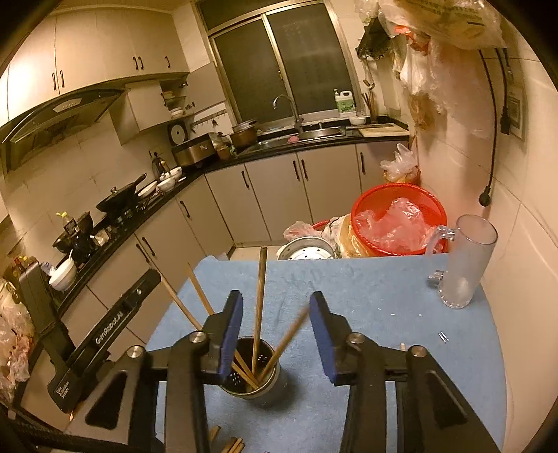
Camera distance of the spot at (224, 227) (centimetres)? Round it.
I'd say 176 centimetres.
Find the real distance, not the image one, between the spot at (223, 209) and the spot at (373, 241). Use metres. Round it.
1.33 metres or so.
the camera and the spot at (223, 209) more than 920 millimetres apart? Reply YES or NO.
YES
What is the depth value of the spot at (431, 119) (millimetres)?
Roughly 576 millimetres from the viewpoint.
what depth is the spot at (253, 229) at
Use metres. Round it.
Close to 1.74 metres.
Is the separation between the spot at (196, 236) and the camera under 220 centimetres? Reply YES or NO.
YES
